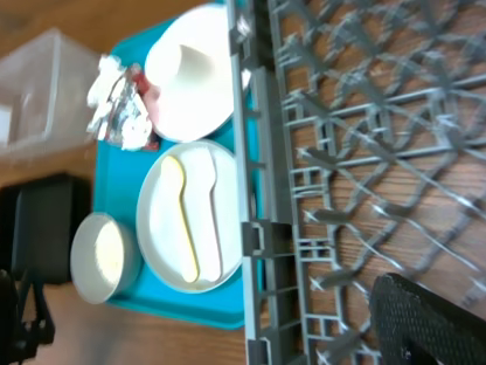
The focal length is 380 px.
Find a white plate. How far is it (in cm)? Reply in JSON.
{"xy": [158, 232], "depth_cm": 51.7}
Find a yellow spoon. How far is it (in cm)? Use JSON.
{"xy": [171, 172], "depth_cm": 51.0}
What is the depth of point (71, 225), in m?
0.598
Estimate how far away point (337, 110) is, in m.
0.381
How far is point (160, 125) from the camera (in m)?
0.525
